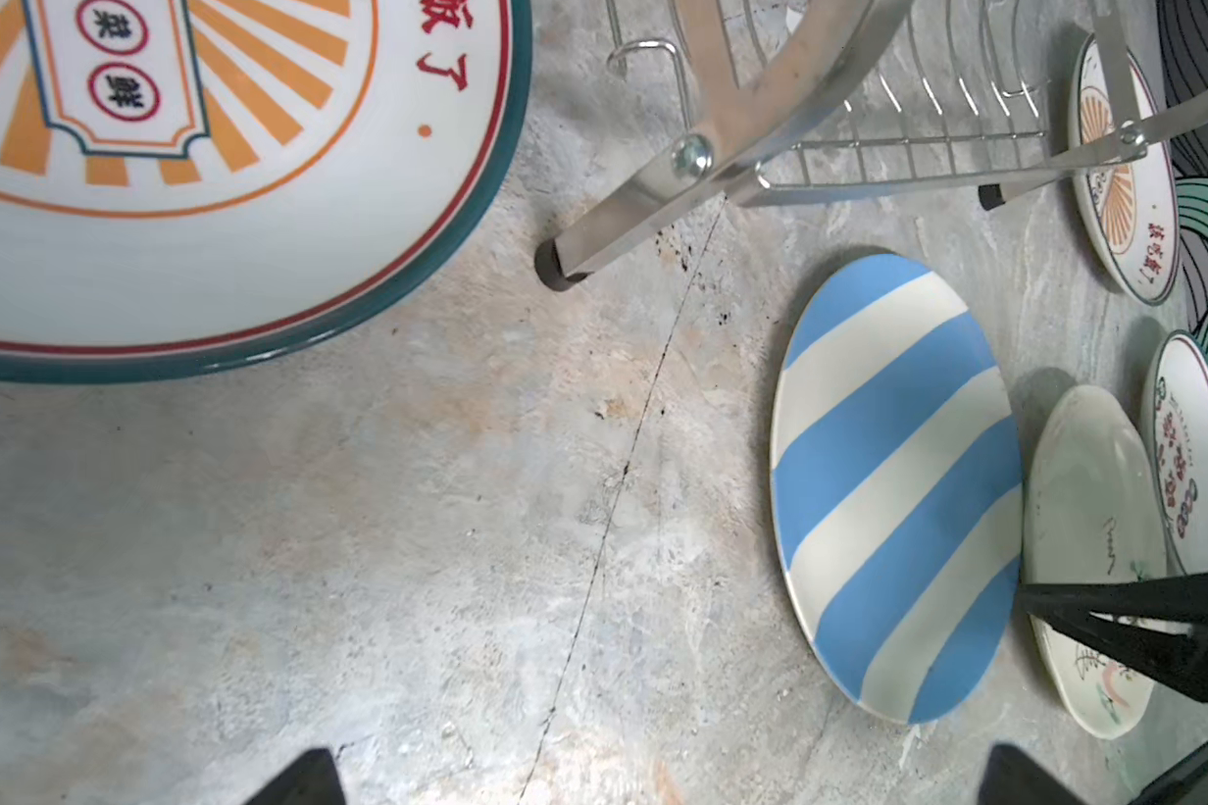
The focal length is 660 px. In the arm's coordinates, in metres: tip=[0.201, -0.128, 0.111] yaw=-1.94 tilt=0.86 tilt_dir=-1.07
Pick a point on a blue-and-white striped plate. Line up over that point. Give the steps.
Blue-and-white striped plate: at (892, 422)
Where the gripper would land: (415, 650)
Gap right in the image ≈ 0.219 m
Gap up in the image ≈ 0.072 m
Image right, in the arm's axes = (cos(yaw), sin(yaw)) = (cos(-1.94), sin(-1.94)) = (-0.361, -0.933)
Image up, in the arm's axes = (-sin(yaw), cos(yaw)) = (0.933, -0.361)
Move = gap right · image right + gap up · image up = 0.219 · (-0.361, -0.933) + 0.072 · (0.933, -0.361) = (-0.012, -0.230) m
Goal = tip + move = (0.201, -0.128) + (-0.012, -0.230) = (0.189, -0.358) m
Distance to move = √((-0.012)² + (-0.230)²) = 0.230 m
Lined up before the move (within 0.02 m)? 0.230 ≥ 0.02, so no
